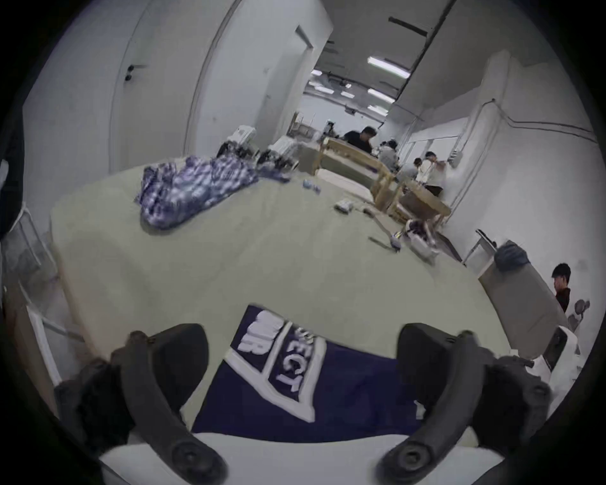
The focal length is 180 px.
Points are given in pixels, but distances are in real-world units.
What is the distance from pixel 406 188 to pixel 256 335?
1.793m

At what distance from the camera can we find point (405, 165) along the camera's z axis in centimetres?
387.6

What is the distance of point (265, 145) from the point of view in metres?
3.029

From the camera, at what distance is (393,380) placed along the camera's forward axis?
0.764 feet

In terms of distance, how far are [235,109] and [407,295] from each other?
8.166 ft

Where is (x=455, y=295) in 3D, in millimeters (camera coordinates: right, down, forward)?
(644, 223, 567)

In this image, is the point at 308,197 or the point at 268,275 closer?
the point at 268,275

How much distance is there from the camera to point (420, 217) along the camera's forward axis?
158.0 cm

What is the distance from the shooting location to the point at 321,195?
81.1 cm

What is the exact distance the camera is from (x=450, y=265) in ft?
2.687

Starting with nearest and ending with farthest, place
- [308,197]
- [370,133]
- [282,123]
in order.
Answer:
[308,197] → [370,133] → [282,123]

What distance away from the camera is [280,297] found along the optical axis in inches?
12.27

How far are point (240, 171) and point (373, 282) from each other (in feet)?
1.841

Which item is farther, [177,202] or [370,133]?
[370,133]

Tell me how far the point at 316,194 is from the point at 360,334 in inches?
24.80

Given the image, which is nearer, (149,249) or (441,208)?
(149,249)

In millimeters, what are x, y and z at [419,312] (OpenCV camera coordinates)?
(321, 193, 410)

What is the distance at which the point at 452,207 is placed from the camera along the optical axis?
9.568 feet

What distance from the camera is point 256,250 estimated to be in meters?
0.384

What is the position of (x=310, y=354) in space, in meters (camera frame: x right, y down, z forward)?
(0.009, 0.137, 0.195)

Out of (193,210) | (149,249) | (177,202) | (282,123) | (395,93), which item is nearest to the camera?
(149,249)

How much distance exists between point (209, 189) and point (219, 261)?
0.231 m

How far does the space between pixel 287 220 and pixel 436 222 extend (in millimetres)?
1686
